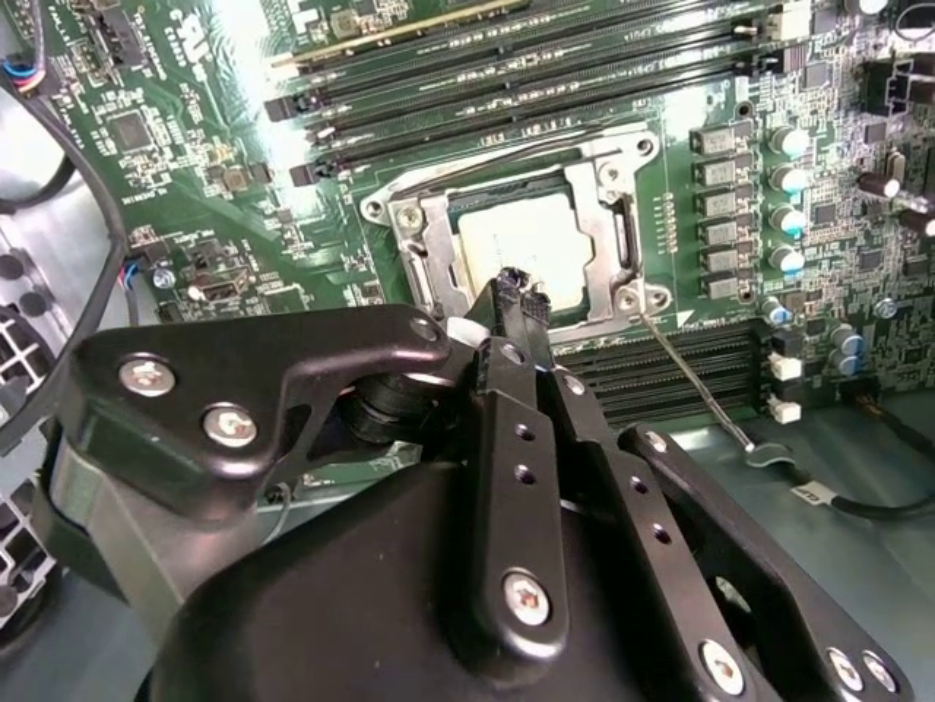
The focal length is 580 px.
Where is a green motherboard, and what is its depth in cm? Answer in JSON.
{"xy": [661, 157], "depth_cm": 19.2}
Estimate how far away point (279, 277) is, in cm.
21.9
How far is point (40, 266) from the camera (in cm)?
23.6
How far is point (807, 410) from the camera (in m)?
0.237
